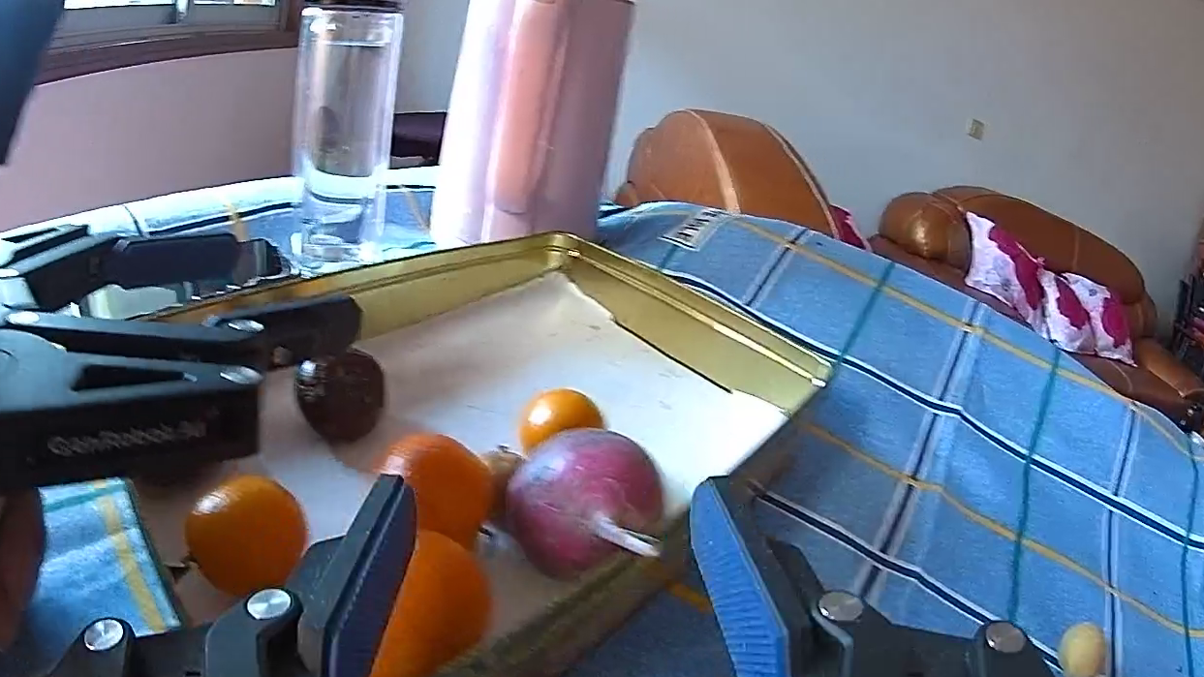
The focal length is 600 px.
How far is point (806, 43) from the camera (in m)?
2.126
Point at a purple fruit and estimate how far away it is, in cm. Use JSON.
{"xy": [583, 501], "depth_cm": 17.0}
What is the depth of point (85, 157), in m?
1.016
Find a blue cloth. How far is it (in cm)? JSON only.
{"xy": [980, 443], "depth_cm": 29.9}
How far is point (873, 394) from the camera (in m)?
0.341
